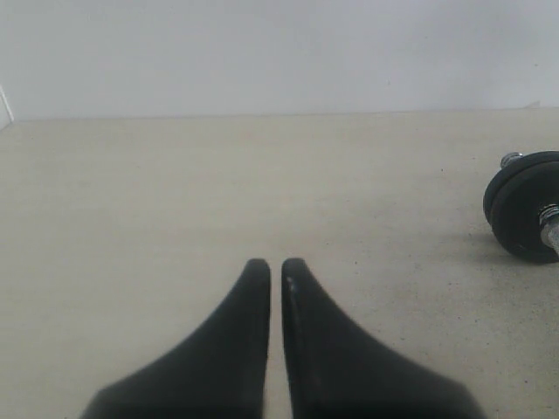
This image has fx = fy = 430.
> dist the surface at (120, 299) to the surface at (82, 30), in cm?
About 36.0 centimetres.
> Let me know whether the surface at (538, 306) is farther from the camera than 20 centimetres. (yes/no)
Yes.
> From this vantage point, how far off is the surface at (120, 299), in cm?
About 30.9 centimetres.
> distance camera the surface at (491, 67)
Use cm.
About 53.1 centimetres.
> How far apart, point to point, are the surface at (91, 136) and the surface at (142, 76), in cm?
About 9.9 centimetres.
